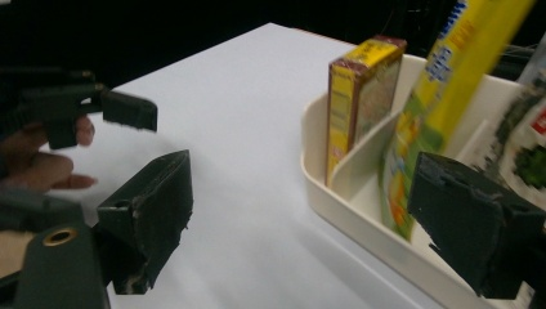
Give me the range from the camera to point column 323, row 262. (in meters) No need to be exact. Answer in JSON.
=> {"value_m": 0.21}
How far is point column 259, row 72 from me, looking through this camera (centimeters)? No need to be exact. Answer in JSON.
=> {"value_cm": 44}
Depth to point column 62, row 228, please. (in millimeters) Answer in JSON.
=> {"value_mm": 61}
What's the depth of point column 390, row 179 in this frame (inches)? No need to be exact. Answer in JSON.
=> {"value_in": 7}
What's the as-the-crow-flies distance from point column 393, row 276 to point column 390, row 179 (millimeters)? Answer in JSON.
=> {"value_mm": 72}
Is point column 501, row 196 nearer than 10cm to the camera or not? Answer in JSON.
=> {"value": true}
